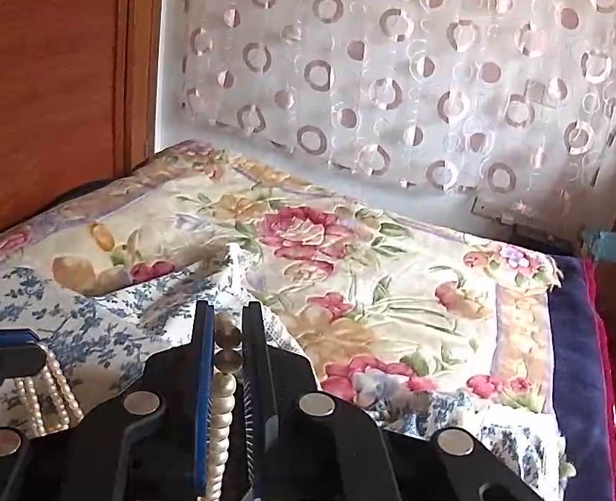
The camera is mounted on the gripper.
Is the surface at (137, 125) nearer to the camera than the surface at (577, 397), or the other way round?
the surface at (577, 397)

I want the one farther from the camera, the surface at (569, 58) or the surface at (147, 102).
the surface at (147, 102)

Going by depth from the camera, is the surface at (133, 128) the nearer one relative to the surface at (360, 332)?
no

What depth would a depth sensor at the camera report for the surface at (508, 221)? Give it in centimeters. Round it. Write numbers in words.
one hundred ninety-nine centimetres

